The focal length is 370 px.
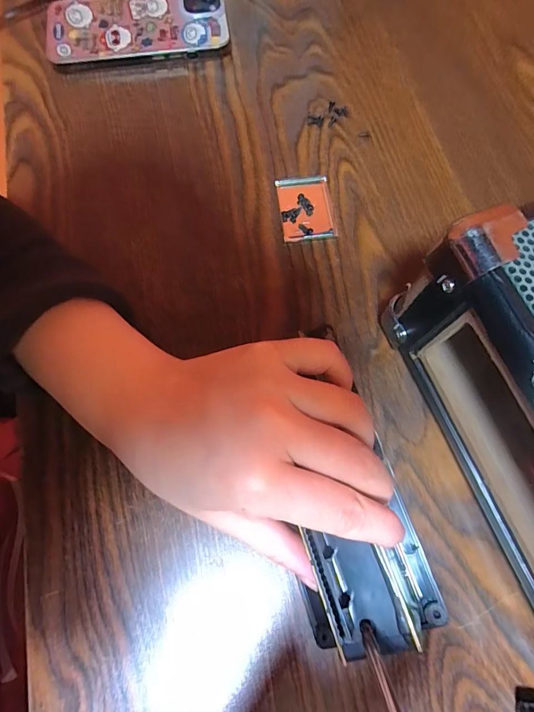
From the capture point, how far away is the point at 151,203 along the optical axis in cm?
27.7

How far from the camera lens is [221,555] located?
203mm

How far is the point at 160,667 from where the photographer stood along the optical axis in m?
0.189

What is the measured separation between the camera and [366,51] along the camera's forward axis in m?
0.320

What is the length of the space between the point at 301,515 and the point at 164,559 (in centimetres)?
11.1

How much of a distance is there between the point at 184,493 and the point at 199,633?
4.01 inches

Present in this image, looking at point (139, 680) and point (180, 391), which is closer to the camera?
point (180, 391)

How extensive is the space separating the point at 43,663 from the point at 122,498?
8.4cm

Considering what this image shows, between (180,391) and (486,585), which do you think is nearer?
(180,391)

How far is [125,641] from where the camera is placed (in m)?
0.192

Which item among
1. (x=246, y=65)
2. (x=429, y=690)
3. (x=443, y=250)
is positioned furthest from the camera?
(x=246, y=65)

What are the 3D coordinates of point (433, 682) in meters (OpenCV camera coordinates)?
(0.084, 0.165, 0.188)

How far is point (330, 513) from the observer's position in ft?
0.442

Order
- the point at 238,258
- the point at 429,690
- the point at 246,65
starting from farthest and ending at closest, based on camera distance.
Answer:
the point at 246,65 > the point at 238,258 > the point at 429,690

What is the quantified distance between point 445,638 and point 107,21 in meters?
0.513

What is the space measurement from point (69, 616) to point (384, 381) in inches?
8.55

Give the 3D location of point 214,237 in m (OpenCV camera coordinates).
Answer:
(-0.037, -0.084, 0.266)

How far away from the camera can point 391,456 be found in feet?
0.721

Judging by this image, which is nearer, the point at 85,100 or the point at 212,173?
the point at 212,173

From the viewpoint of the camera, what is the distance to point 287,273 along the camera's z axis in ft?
0.840

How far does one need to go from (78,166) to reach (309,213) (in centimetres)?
18.7

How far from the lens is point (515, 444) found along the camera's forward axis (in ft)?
0.689

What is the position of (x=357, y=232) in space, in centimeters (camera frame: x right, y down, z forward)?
(6.3, -8.7, 26.1)
